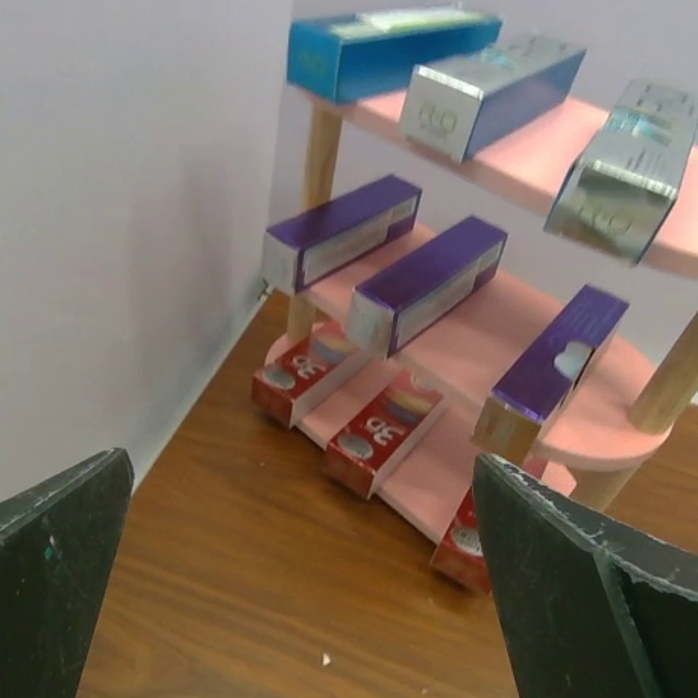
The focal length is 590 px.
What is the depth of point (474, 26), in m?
0.449
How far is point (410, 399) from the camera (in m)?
0.618
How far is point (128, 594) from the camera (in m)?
0.496
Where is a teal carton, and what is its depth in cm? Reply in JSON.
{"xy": [348, 59], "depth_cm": 37.4}
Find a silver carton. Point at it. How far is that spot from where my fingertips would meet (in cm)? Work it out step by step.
Where the fingertips would meet: pixel (300, 467), depth ~ 14.8 cm
Silver carton: pixel (618, 193), depth ~ 27.1 cm
Forward = object depth - fingertip depth = 27.1 - 14.8 = 12.3 cm
Right of the fingertips ~ 14.0 cm
Down from the fingertips ~ -10.6 cm
Distance = sqrt(forward**2 + right**2 + down**2) = sqrt(12.3**2 + 14.0**2 + (-10.6)**2) = 21.4 cm
